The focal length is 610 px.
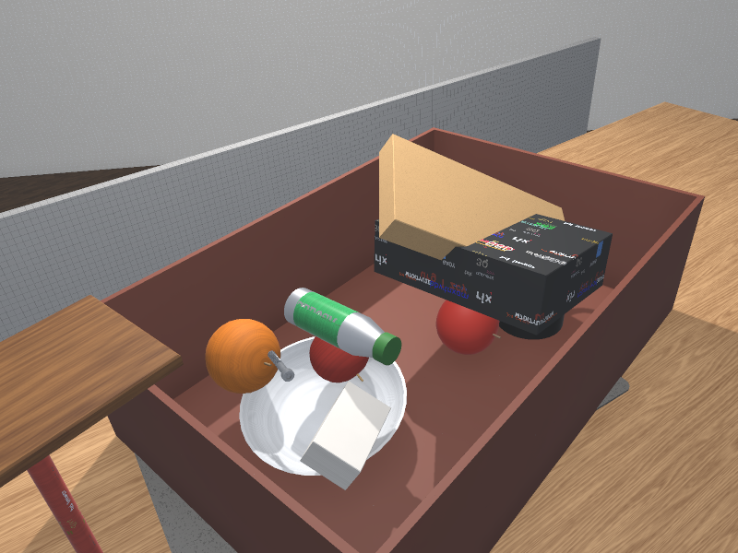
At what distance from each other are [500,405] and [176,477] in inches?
13.93

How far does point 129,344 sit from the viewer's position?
1.058 feet

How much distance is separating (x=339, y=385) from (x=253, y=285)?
170 millimetres

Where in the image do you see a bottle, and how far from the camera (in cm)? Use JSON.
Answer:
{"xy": [340, 326], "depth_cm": 60.8}

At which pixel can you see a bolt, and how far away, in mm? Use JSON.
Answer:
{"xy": [285, 371], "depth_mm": 590}

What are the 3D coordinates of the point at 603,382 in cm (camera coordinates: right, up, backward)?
(25.5, -11.5, -65.7)

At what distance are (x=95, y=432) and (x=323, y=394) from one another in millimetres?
264

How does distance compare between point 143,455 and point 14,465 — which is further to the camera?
point 143,455

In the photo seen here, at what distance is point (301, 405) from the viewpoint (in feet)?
2.270

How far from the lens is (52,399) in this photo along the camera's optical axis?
0.292 metres

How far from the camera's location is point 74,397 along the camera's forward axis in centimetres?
29.2

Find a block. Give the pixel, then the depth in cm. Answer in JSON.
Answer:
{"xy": [346, 436], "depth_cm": 56.5}

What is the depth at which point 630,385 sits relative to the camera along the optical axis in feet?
2.318

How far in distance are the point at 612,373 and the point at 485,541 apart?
255 millimetres

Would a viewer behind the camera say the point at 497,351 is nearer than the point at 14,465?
No

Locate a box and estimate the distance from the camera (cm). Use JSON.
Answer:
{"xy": [508, 270], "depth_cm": 58.4}

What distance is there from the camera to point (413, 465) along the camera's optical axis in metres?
0.628

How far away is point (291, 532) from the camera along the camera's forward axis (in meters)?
0.426

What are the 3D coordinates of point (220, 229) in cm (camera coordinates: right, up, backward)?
(-28.0, 8.7, -113.8)

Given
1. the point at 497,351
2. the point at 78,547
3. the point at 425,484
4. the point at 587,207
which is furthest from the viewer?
the point at 587,207

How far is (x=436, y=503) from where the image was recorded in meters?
0.407
